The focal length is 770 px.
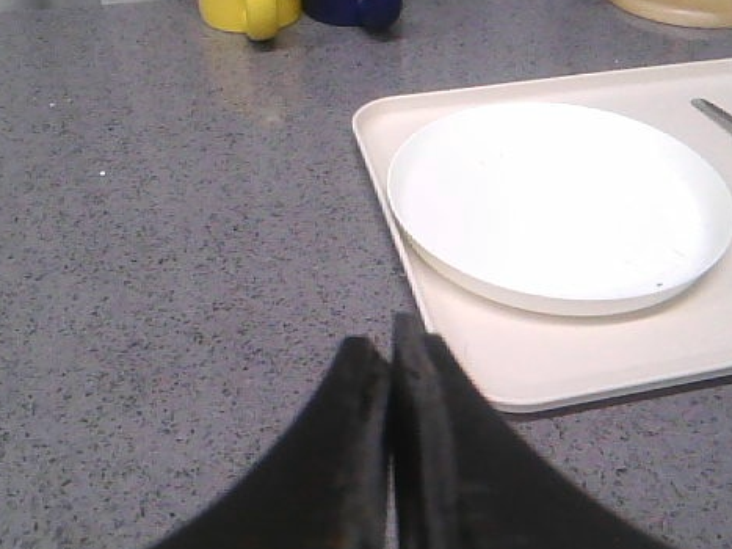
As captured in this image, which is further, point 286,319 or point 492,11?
point 492,11

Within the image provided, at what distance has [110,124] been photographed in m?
0.510

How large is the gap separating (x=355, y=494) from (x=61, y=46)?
61.3 cm

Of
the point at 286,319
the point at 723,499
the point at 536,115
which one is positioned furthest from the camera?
the point at 536,115

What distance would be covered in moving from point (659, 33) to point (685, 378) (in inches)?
15.17

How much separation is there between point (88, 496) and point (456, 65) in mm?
403

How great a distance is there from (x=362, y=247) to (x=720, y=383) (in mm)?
182

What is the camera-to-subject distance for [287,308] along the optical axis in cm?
37.5

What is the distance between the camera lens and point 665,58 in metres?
0.577

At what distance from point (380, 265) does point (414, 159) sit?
90mm

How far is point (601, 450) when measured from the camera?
0.310m

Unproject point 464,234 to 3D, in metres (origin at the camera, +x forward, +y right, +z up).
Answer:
(0.409, 0.053, 0.021)

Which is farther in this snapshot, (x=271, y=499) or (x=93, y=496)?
(x=93, y=496)

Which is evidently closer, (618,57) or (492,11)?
(618,57)

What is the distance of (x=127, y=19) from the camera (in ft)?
2.116

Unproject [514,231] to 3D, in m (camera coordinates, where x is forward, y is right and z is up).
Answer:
(0.410, 0.080, 0.023)

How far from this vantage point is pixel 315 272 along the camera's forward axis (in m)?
0.394

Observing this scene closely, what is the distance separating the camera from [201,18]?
64.5 centimetres

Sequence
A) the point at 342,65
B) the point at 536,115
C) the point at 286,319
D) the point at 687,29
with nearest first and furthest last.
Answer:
the point at 286,319 → the point at 536,115 → the point at 342,65 → the point at 687,29

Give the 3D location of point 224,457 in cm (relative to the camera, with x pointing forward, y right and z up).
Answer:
(31.2, -5.5, -7.1)

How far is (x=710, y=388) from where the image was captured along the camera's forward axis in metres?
0.332

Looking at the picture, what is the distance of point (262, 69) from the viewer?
570mm

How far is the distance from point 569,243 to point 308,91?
0.774 ft
